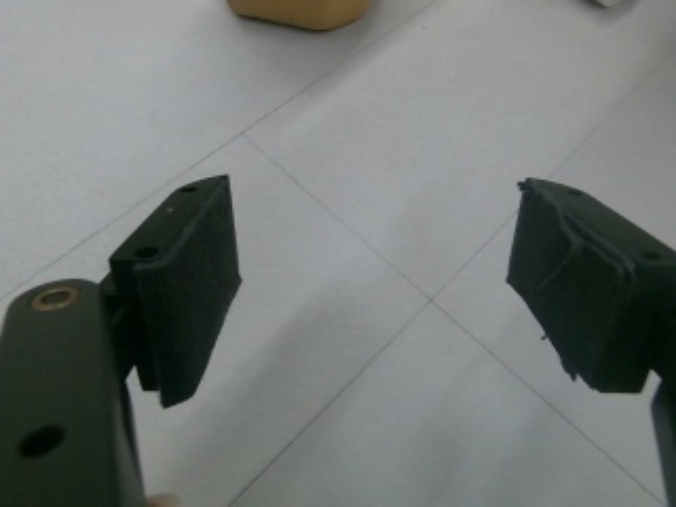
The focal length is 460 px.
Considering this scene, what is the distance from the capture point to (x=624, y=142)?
17.0 centimetres

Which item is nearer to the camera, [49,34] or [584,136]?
[584,136]

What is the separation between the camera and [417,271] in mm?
146

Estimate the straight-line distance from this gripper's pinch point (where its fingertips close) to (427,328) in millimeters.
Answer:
45

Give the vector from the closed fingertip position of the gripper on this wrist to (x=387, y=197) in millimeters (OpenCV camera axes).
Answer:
(11, -15, 51)

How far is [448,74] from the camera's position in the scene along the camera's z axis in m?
0.185

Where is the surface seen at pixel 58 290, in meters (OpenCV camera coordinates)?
(-0.047, 0.006, 0.078)

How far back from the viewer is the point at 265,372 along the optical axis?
0.131 metres

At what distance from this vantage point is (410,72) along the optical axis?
18.6 centimetres

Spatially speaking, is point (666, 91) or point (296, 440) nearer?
point (296, 440)

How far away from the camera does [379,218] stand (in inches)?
6.08

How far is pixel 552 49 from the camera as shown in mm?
192

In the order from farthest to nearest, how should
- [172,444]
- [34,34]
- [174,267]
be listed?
[34,34]
[172,444]
[174,267]

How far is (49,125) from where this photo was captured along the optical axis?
0.173m

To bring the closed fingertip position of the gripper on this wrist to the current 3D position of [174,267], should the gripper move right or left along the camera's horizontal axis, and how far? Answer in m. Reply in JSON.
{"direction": "left", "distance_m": 0.034}

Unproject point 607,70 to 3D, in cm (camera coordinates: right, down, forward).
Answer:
(11.1, -7.5, 18.5)

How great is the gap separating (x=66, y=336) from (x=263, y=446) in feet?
0.232

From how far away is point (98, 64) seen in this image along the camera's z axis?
188 mm

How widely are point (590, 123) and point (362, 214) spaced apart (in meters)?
0.098

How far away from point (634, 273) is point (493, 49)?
0.151 meters

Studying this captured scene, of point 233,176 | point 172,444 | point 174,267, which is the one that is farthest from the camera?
point 233,176

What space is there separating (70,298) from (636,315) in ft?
0.306

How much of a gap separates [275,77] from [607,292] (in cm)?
15.1

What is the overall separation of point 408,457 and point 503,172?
0.102m

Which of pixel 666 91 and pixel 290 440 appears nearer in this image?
pixel 290 440

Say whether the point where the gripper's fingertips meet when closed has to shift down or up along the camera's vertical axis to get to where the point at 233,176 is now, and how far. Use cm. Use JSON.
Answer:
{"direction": "up", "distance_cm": 2.3}

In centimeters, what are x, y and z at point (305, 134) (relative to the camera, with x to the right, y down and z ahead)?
(-1.2, -4.4, 17.1)
